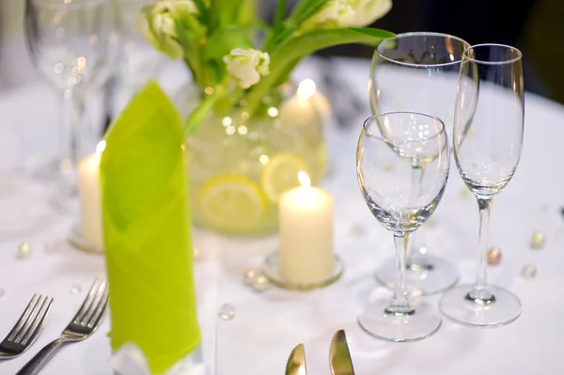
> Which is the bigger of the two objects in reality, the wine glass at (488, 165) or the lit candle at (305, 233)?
The wine glass
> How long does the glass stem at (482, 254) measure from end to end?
8.7 cm
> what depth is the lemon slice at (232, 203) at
113.2 cm
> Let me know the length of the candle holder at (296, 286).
6.9 cm
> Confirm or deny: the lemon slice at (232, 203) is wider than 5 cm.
Yes
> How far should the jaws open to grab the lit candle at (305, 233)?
4.5 cm
